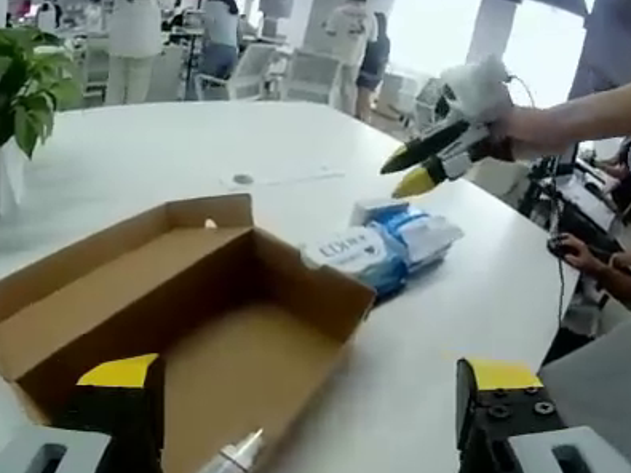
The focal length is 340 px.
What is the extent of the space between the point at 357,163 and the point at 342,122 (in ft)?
1.297

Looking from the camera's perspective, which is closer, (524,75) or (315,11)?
(524,75)

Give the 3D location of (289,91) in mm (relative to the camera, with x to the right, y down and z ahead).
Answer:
(-212, -1233, 2709)

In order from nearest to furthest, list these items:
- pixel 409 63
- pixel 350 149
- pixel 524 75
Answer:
1. pixel 350 149
2. pixel 524 75
3. pixel 409 63

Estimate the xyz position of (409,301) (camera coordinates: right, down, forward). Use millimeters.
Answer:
(133, 91, 459)

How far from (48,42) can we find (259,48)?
241.5 cm

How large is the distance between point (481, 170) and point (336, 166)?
6.450ft

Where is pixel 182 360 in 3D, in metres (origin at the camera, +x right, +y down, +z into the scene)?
(-0.129, 0.123, 0.299)

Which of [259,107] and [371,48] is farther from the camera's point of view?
[371,48]

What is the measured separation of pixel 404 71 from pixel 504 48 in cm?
170.6

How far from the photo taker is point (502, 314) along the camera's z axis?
1.566ft

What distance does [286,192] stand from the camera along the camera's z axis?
64.2 centimetres

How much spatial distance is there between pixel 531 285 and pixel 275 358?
523mm

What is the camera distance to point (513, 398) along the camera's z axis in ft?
0.259

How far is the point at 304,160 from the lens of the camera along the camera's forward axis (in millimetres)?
792

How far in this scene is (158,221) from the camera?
1.378ft

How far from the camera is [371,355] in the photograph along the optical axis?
36.8cm

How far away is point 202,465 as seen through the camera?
0.719 ft

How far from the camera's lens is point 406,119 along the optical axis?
4281mm

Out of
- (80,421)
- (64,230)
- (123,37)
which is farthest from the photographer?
(123,37)

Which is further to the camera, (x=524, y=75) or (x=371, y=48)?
(x=524, y=75)

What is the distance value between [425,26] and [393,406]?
600.0 cm

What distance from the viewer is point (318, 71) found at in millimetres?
2716
